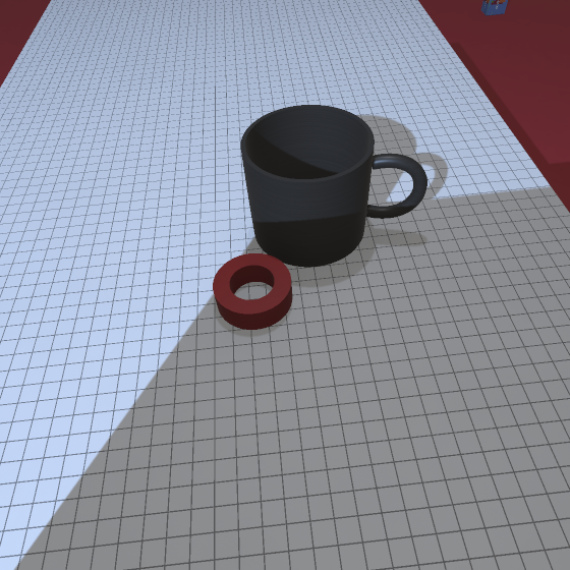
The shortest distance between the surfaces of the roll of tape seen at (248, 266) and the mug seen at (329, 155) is 0.012 m.
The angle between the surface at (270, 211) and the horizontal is 90°.
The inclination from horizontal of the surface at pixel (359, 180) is 90°.
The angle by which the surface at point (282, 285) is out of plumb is 90°.
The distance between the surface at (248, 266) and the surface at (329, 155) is 0.119 m.
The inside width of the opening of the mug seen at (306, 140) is 0.087 m.
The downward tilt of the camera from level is 50°.
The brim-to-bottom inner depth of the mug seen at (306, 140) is 0.073 m.
